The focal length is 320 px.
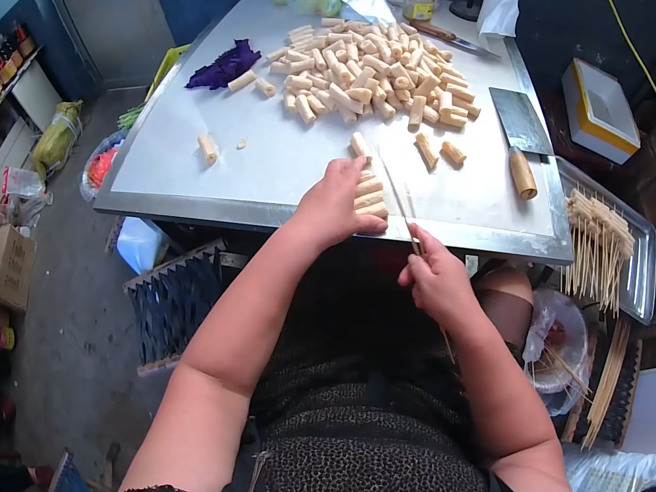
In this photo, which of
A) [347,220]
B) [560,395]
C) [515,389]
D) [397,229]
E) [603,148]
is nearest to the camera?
[515,389]

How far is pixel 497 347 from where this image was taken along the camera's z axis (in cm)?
30.2

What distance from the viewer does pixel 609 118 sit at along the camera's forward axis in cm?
77.2

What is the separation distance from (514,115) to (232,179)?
0.530m

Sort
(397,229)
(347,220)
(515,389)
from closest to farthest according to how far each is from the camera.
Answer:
(515,389) → (347,220) → (397,229)

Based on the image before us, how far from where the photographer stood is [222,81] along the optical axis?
57.4 cm

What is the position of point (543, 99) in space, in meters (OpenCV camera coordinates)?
(0.692, -0.494, 0.809)

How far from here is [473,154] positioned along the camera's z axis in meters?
0.501

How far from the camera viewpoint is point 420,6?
603 mm

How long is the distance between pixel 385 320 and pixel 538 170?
70.5 centimetres

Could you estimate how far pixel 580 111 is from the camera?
27.76 inches

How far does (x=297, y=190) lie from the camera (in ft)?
1.597

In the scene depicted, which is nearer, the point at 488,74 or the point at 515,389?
the point at 515,389

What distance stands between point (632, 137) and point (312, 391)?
113.7 cm

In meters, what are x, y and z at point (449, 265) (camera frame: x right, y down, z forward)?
(0.141, 0.023, 0.357)

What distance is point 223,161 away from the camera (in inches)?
20.42

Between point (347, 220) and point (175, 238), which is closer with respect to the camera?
point (347, 220)

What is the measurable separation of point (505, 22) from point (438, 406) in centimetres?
79.9

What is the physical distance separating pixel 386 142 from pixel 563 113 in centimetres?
77.4

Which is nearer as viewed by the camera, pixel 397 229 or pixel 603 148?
pixel 397 229

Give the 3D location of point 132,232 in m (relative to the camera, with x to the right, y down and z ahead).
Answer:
(-0.543, -0.034, 0.770)

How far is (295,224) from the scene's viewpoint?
36.6 cm

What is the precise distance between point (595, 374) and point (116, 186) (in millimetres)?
1148
